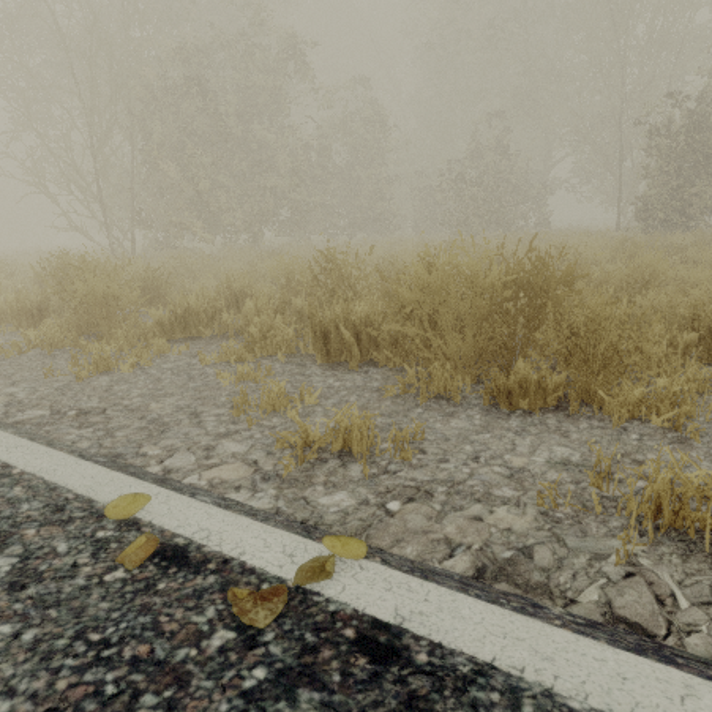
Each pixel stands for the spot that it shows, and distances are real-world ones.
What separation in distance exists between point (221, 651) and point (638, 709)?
0.72 metres

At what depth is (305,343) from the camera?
13.7 ft

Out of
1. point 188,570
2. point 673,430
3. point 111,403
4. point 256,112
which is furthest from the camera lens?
point 256,112

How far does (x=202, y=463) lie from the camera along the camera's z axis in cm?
207

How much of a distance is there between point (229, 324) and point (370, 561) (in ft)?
12.2

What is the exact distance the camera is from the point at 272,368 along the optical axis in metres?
3.55

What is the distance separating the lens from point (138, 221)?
14.9 m

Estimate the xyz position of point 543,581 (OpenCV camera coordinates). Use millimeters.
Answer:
(488, 585, 1255)

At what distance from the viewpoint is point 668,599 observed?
116 cm

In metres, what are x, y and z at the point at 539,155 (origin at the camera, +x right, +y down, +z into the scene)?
(10.04, -10.88, 27.31)

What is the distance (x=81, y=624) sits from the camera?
1027 millimetres

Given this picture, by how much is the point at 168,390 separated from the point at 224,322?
1765 millimetres

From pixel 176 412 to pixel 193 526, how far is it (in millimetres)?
1495

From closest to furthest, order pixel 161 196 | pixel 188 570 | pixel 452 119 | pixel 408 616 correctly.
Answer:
pixel 408 616 → pixel 188 570 → pixel 161 196 → pixel 452 119

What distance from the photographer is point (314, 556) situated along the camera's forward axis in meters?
1.22

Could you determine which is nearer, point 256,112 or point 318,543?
point 318,543

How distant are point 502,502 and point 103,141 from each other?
1411 cm

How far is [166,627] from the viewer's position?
3.30ft

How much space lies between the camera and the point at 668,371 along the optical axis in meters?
2.73

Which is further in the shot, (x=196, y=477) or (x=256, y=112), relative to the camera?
(x=256, y=112)

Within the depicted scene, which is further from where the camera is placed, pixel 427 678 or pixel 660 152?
pixel 660 152

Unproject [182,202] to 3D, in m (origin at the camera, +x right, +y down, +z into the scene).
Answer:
(-4.85, -4.29, 14.81)
